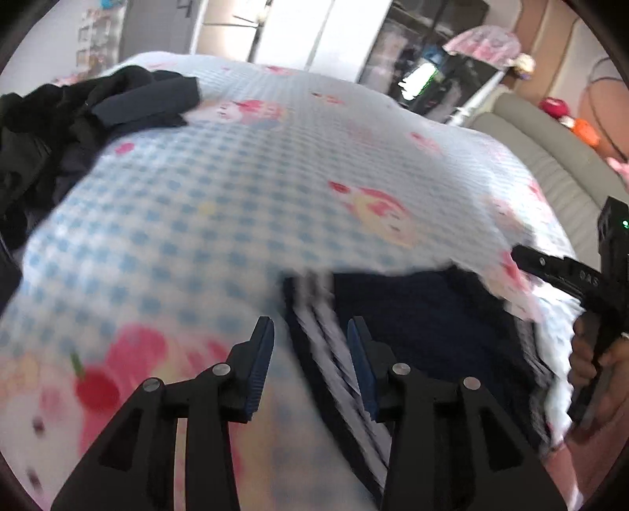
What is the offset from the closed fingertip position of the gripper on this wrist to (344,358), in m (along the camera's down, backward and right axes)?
(0.035, -0.032, 0.026)

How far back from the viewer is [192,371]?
11.9 cm

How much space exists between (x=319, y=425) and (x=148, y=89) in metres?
0.438

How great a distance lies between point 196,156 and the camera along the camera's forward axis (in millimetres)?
271

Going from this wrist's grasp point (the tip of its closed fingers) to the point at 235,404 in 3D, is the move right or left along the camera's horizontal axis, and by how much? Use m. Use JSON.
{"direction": "left", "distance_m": 0.023}

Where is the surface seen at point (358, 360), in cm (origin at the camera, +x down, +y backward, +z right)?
(4.2, -9.5, 2.1)

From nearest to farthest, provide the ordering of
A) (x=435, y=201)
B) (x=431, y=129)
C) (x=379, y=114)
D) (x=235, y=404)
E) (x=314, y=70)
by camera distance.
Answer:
(x=235, y=404) → (x=435, y=201) → (x=379, y=114) → (x=431, y=129) → (x=314, y=70)

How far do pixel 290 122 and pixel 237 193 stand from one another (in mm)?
284

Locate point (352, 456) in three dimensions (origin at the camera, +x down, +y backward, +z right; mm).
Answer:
(126, -116, 27)

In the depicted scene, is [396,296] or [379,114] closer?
[396,296]

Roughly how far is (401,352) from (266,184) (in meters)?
0.228

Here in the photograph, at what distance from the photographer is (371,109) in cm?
72.7

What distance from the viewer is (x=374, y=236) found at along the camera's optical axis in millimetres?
270

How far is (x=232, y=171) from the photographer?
271mm

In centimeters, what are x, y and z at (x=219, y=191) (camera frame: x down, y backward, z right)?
(-7.4, -24.0, -9.6)

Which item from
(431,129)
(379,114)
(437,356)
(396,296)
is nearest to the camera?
(437,356)

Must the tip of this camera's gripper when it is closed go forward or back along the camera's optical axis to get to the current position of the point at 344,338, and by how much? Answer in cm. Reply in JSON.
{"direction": "forward", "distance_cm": 4.3}

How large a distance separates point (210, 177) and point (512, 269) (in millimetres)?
550

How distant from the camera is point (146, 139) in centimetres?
26.9

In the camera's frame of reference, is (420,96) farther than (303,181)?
Yes

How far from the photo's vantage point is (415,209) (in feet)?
1.163

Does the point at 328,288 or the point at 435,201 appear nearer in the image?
the point at 328,288

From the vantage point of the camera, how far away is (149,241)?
17.2 cm

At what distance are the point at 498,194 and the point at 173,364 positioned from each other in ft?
2.771

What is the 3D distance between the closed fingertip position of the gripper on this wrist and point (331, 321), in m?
0.053

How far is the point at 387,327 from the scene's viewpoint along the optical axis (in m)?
0.190

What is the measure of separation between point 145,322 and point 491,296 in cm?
37.7
